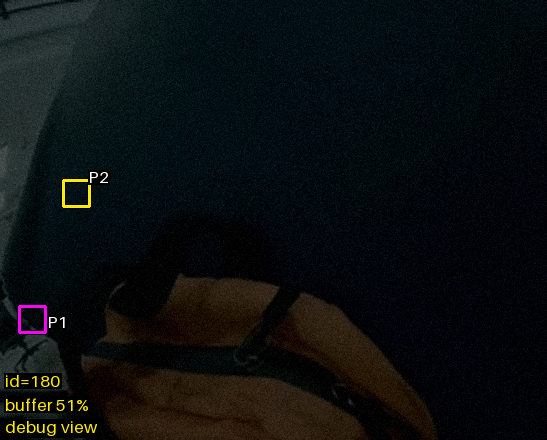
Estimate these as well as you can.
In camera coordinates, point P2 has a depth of 19.1 cm.
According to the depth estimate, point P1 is 22.7 cm from the camera.
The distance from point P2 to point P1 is 13.8 cm.
